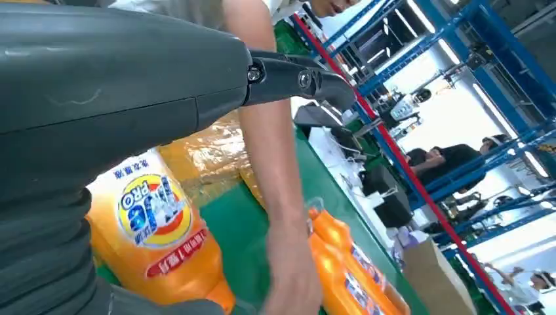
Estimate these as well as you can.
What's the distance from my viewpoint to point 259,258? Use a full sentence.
Point 259,258 sits 0.430 metres from the camera.

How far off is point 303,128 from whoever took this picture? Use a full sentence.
Point 303,128 has a depth from the camera of 0.989 metres.

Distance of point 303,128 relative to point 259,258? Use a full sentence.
The distance separating point 259,258 and point 303,128 is roughly 0.626 metres.

